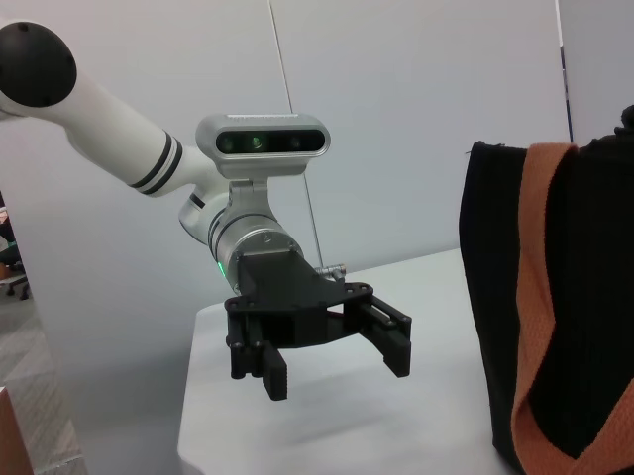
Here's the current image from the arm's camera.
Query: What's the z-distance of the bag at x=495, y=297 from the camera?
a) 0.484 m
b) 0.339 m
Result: b
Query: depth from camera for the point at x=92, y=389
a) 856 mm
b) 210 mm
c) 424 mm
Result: a
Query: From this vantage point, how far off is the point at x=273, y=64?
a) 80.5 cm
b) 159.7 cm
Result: a
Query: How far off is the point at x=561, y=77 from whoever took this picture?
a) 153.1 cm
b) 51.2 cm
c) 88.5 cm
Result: c
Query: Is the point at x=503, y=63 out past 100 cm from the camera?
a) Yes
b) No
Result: b
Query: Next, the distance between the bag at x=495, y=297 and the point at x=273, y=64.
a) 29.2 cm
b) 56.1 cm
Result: b
